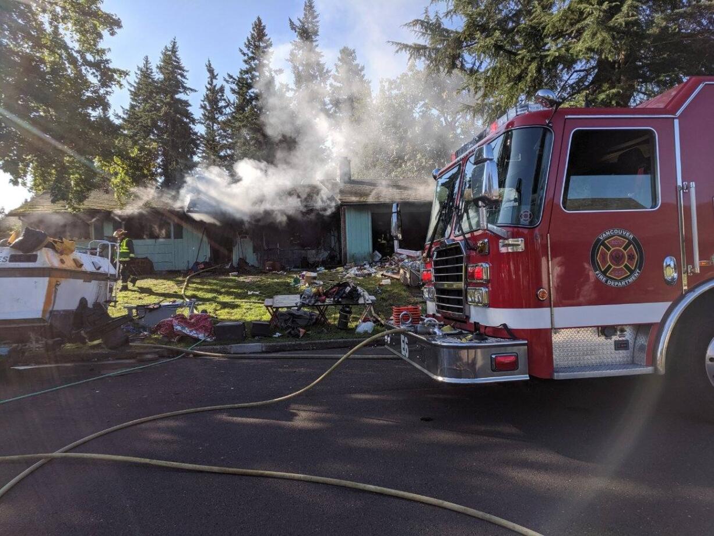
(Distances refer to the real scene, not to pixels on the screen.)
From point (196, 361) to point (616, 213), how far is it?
19.1 ft

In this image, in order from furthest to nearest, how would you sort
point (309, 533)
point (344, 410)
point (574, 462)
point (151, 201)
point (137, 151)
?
point (151, 201) > point (137, 151) > point (344, 410) > point (574, 462) > point (309, 533)

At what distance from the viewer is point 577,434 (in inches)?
133

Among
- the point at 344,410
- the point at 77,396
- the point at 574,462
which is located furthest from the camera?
the point at 77,396

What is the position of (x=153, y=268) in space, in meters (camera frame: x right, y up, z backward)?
(-8.05, 0.00, -17.10)

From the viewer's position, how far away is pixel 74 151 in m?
11.3

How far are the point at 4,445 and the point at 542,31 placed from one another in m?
12.2

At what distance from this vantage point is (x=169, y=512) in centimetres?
245

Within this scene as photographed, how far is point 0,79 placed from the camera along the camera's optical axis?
914 centimetres

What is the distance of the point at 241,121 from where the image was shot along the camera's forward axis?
96.2 ft

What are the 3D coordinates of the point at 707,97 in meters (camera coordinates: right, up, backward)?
(2.88, 1.40, -3.55)

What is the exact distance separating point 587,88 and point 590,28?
6.97 feet

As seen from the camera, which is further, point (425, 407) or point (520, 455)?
point (425, 407)

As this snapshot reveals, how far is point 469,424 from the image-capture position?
3.67m

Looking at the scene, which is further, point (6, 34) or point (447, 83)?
point (447, 83)

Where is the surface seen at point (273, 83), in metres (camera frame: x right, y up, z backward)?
(-6.49, 14.29, -33.43)

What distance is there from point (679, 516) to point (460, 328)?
2.03 meters

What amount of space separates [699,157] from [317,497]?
3.86 metres

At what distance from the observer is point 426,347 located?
3.43m

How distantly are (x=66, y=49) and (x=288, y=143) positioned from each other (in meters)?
19.1

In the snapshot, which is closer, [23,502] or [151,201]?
[23,502]

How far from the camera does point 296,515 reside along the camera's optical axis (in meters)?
2.39

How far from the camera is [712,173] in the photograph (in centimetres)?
348
